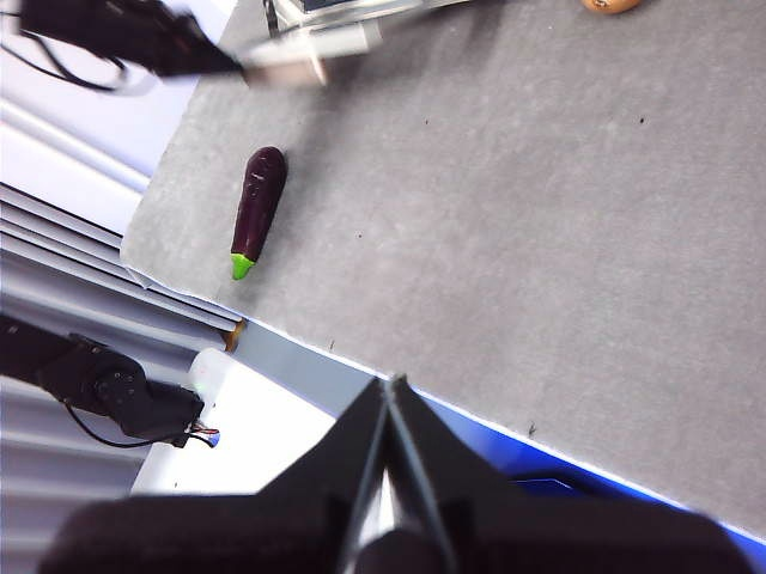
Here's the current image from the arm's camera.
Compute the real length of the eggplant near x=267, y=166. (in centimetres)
16.0cm

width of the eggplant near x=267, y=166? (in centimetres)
4.0cm

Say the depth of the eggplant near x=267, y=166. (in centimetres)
65.5cm

